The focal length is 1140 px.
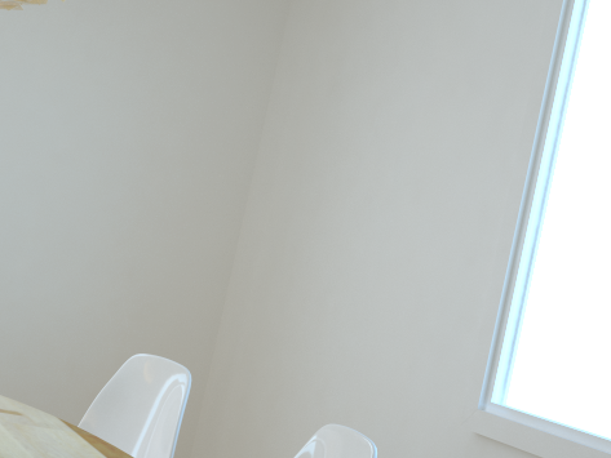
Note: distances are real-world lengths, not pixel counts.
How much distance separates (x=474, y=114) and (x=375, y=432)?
1.07 meters

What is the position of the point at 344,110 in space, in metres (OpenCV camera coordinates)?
(0.15, -0.46, 4.40)

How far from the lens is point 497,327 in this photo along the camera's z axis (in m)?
3.25

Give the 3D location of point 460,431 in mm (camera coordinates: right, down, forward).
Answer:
(444, 584, 3355)

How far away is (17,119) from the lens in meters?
4.52

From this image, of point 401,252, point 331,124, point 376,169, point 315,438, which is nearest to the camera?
point 315,438

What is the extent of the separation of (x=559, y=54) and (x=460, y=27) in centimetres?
60

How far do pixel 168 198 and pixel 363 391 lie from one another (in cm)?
142

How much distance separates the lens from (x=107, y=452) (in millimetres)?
2592

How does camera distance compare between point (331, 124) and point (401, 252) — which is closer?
point (401, 252)

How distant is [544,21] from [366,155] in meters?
0.96

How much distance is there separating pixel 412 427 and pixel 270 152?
1701 millimetres

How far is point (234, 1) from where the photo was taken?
194 inches

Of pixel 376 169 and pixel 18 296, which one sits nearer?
pixel 376 169

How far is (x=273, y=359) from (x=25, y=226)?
3.73ft

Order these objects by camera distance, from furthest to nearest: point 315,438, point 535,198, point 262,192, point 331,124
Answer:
1. point 262,192
2. point 331,124
3. point 535,198
4. point 315,438

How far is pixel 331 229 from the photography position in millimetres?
4284

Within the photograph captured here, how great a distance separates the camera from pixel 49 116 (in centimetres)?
458

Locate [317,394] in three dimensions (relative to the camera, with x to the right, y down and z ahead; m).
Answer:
(0.04, 0.59, 4.12)

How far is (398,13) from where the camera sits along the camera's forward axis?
4.19 metres

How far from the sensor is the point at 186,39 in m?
4.84

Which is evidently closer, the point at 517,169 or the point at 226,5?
the point at 517,169

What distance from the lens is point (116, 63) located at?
185 inches
